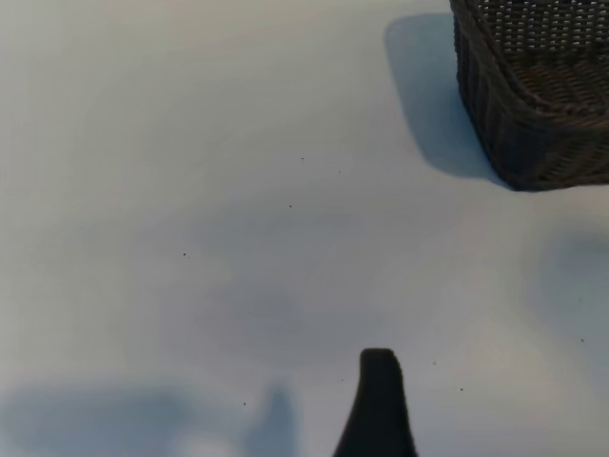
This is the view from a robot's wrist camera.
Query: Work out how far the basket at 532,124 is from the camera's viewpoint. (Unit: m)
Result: From the lens, the basket at 532,124 is about 0.288 m away.
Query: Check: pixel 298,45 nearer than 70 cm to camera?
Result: yes
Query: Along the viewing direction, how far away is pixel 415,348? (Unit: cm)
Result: The camera sees pixel 415,348 at a depth of 29.5 cm.
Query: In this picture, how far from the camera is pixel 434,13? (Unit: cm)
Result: Pixel 434,13 appears at a camera distance of 47.2 cm.
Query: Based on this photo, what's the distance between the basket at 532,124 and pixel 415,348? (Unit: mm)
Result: Measured point to point, the basket at 532,124 and pixel 415,348 are 149 mm apart.
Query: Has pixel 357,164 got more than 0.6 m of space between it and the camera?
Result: no
